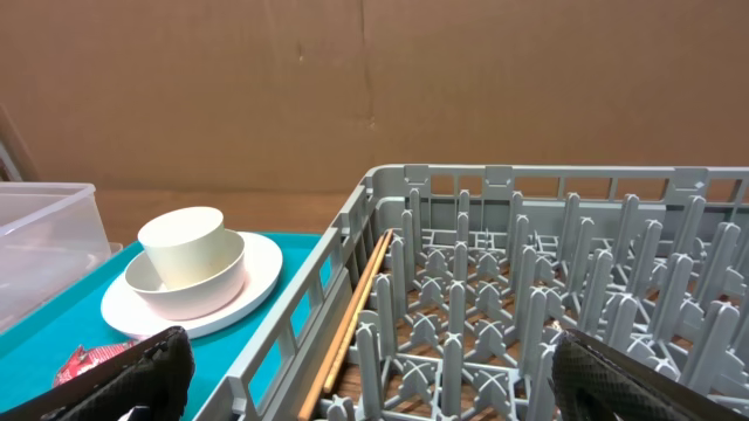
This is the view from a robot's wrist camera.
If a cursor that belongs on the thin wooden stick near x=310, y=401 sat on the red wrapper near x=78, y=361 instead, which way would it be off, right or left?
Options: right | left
left
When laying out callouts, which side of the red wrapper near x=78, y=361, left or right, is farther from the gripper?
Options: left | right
left
